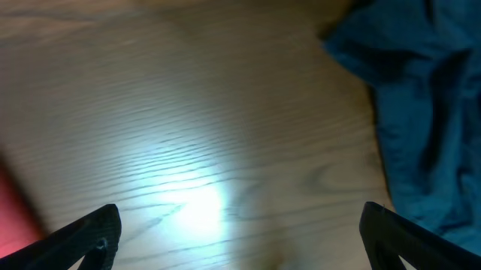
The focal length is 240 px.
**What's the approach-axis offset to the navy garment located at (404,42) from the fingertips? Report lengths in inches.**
approx. 6.9in

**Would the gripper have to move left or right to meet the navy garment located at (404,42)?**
right

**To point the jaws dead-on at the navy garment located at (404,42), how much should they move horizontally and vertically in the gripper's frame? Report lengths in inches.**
right 6.2in and up 2.2in

